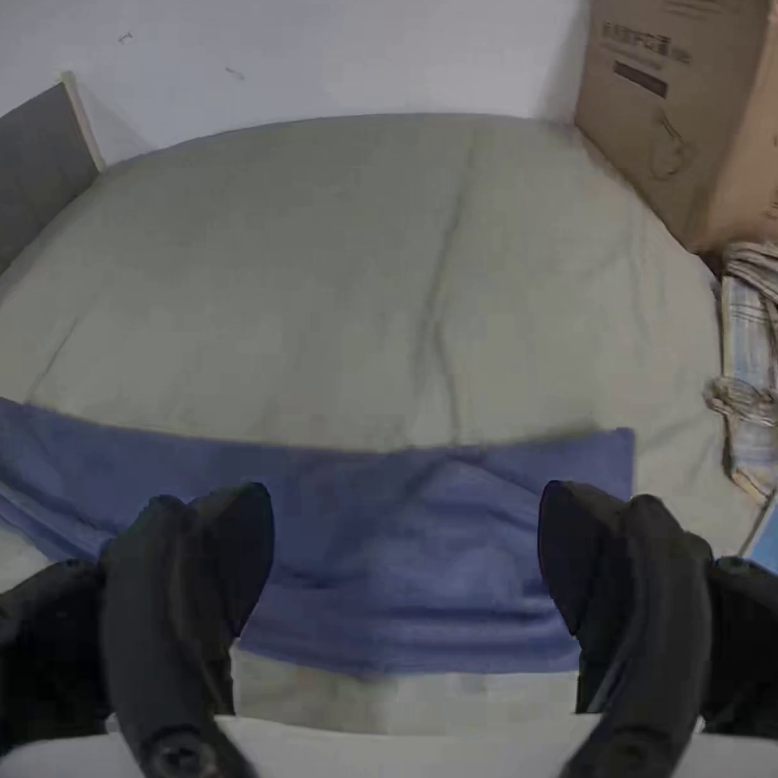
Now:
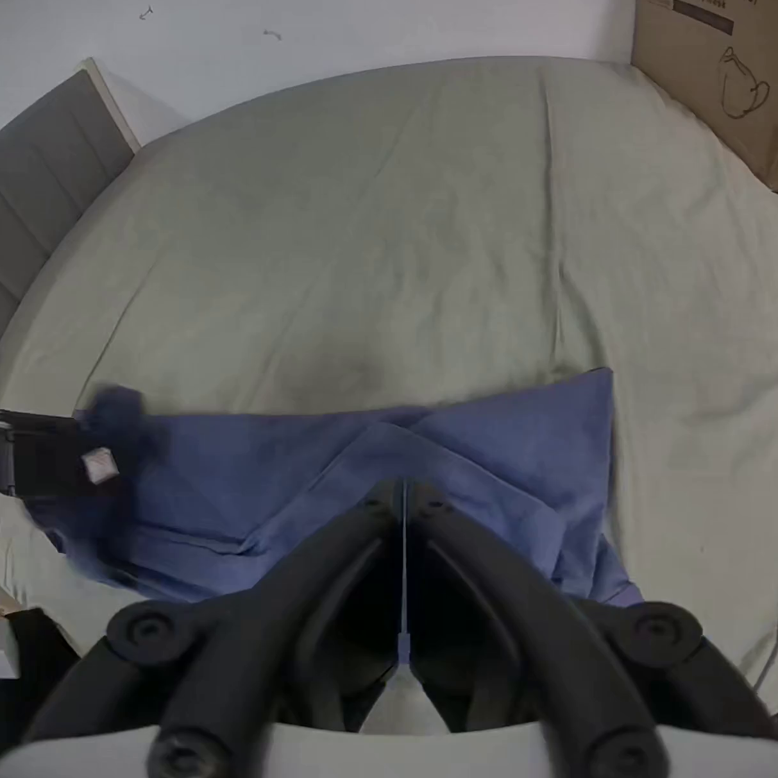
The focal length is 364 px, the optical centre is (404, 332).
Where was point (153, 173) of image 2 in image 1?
[112, 196]
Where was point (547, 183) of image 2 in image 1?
[448, 247]
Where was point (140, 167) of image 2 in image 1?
[102, 188]
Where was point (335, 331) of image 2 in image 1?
[235, 372]
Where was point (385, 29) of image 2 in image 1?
[341, 80]
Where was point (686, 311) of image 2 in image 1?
[557, 371]
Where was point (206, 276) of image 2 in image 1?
[140, 310]
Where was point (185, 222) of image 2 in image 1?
[130, 254]
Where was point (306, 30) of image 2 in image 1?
[269, 73]
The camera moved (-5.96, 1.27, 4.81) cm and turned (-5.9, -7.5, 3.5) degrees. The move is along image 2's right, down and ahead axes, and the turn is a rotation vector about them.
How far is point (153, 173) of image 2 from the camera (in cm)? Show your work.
Match in image 1: (112, 196)
Lens distortion: too large to triangulate
Estimated depth ≈ 67.0 cm
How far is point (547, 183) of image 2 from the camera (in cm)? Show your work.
Match in image 1: (448, 247)
Lens distortion: too large to triangulate
Estimated depth ≈ 37.5 cm
